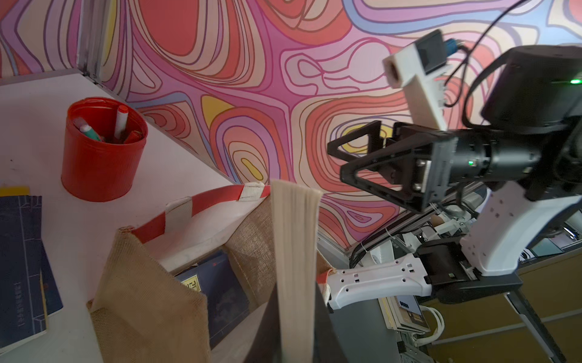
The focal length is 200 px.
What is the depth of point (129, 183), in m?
0.415
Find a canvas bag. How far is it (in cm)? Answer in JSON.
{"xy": [148, 314], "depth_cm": 24.6}
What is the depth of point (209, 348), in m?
0.186
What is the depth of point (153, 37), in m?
0.524
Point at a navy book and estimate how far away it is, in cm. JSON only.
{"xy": [211, 277], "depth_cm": 43.8}
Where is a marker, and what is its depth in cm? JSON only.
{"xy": [122, 110], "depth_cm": 37.2}
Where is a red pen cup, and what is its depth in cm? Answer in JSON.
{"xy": [100, 165], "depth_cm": 34.2}
